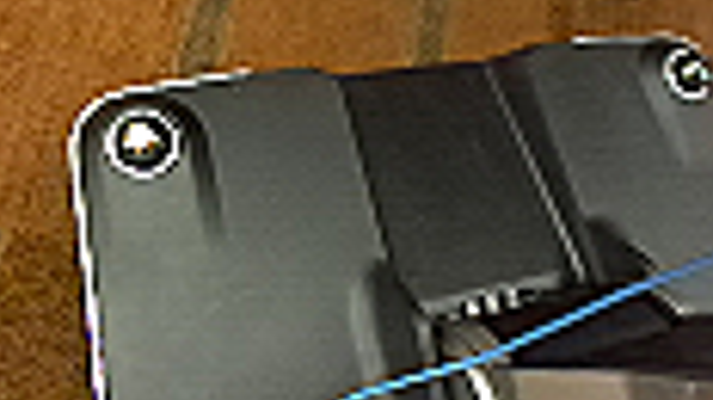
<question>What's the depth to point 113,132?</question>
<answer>Around 41.9 cm</answer>
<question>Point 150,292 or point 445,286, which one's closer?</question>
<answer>Point 150,292</answer>
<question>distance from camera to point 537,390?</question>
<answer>Around 33.3 cm</answer>
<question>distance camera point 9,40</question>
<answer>Around 68.4 cm</answer>
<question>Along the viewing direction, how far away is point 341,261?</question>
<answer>Around 43.3 cm</answer>
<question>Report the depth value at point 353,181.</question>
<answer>Around 45.8 cm</answer>
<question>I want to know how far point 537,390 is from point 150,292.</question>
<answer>Around 27.0 cm</answer>
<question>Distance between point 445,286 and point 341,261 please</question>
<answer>Around 9.8 cm</answer>
